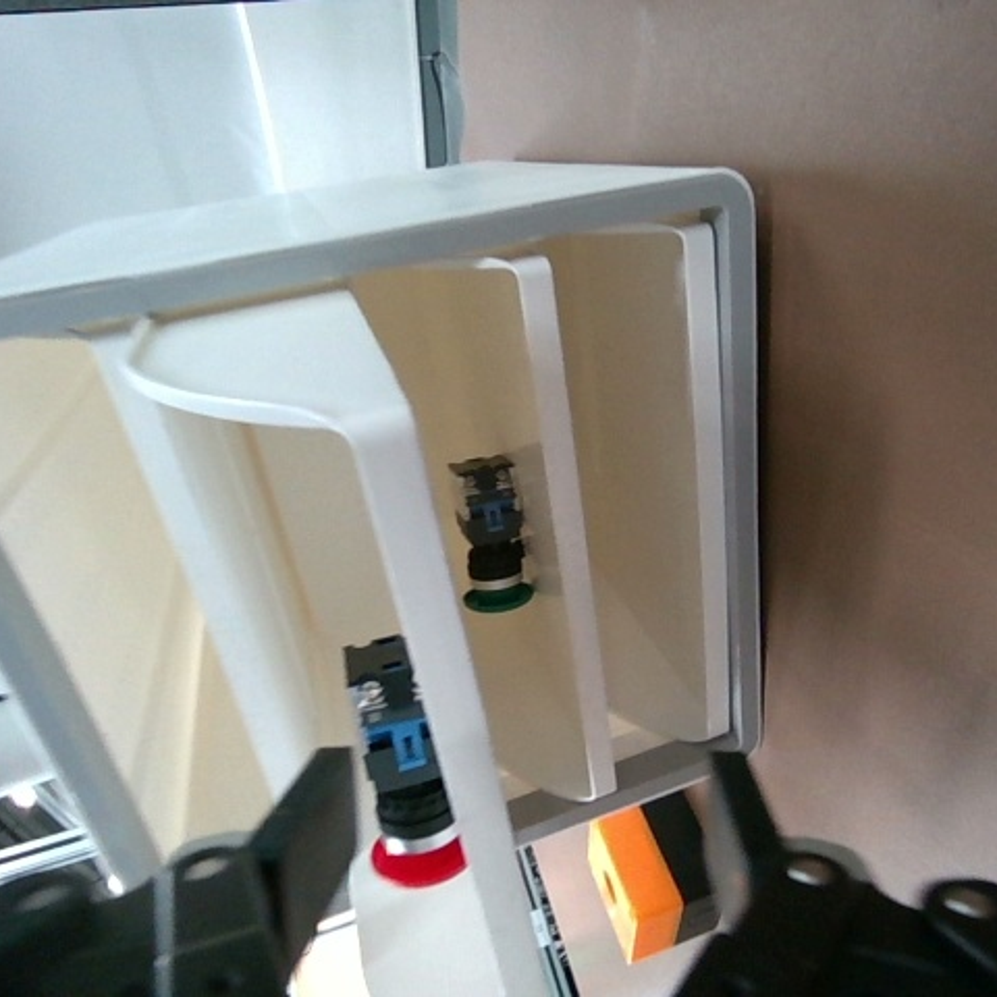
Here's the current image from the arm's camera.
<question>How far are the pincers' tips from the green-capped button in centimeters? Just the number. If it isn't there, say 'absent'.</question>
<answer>26.0</answer>
